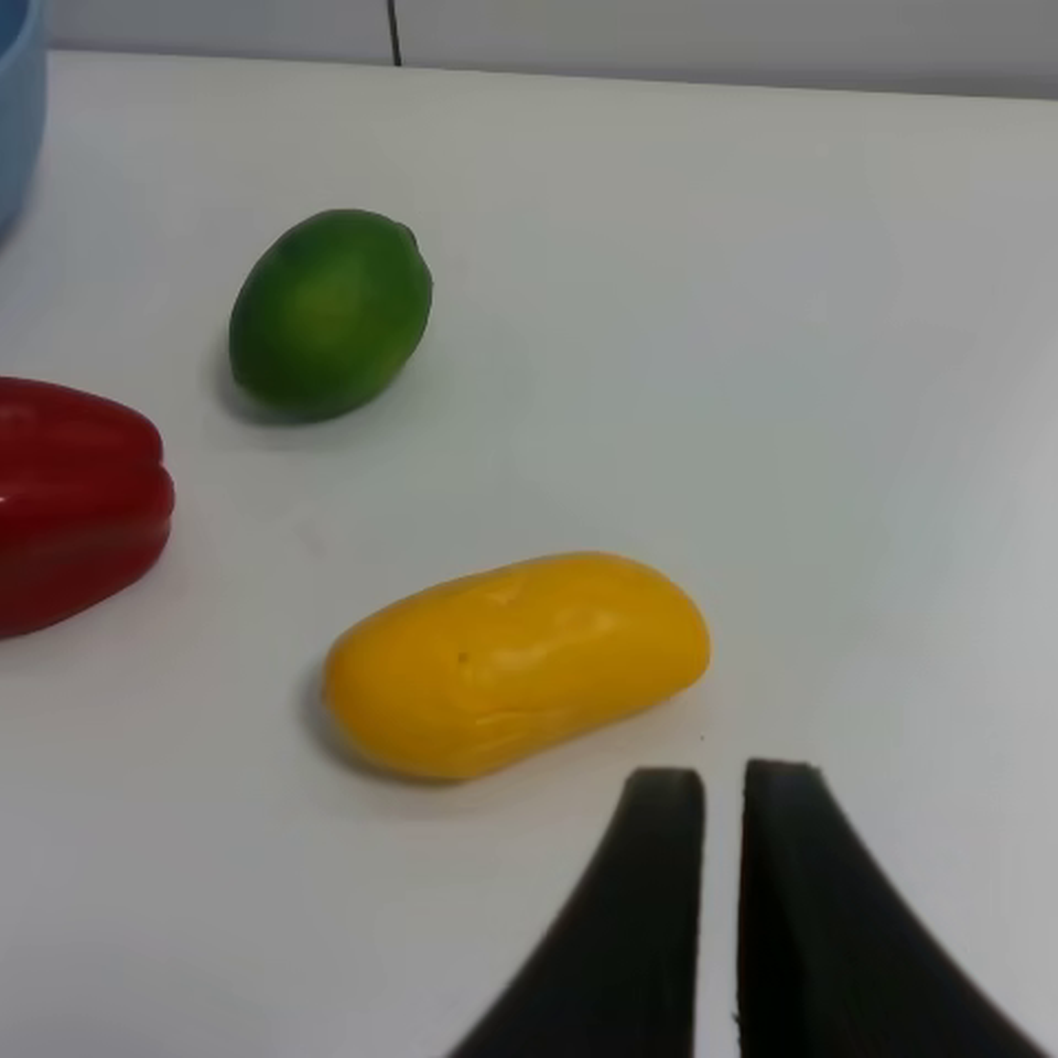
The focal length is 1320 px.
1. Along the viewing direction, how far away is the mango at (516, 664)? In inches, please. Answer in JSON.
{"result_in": 14.6}
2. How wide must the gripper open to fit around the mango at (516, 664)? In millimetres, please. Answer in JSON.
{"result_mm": 55}
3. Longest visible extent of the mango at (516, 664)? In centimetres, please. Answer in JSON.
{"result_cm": 10.7}
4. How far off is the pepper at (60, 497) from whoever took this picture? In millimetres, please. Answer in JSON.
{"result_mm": 389}
